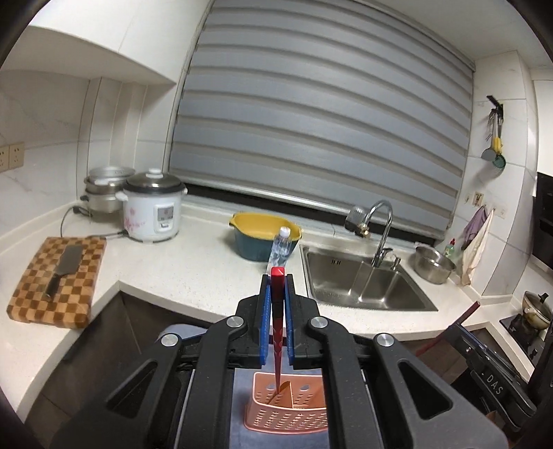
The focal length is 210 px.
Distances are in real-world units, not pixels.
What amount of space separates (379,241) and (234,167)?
0.848 meters

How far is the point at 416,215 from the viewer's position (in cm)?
104.4

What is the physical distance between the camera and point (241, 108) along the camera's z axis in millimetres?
892

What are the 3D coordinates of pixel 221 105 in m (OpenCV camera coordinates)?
(-0.263, -0.567, 0.887)

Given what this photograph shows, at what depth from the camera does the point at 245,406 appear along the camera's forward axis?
0.303 m

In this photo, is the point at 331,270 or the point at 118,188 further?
the point at 331,270

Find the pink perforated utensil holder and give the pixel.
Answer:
(286,411)

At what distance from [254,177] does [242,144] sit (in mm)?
171

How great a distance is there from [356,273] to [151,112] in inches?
52.62

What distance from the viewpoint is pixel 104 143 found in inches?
29.19

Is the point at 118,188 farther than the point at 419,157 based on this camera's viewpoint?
No

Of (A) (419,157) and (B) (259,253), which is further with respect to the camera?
(A) (419,157)

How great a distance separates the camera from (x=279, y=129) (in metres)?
0.926

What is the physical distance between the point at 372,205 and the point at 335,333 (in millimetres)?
1082

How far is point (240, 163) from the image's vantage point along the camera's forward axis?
0.981m

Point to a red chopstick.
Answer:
[277,318]

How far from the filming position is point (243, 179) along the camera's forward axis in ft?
3.302

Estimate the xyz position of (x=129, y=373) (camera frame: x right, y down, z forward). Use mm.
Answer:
(-49, 50, 45)

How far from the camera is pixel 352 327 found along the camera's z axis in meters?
0.525
